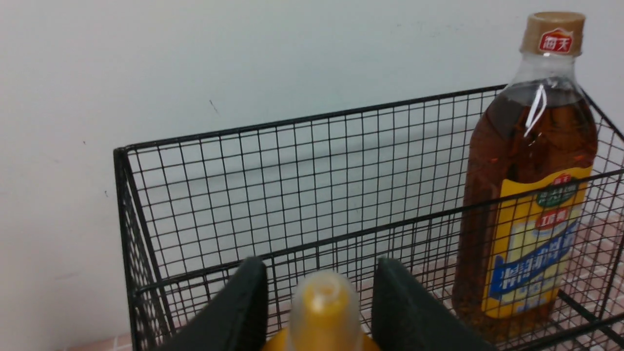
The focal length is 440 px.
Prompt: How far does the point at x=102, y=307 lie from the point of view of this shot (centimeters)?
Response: 43 cm

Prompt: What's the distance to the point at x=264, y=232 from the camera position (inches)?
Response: 18 in

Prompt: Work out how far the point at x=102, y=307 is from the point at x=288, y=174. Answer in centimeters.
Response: 23 cm

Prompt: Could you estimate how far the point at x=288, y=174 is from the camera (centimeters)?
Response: 42 cm

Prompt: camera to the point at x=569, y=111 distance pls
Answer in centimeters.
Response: 28 cm

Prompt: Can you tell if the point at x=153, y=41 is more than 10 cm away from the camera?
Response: Yep

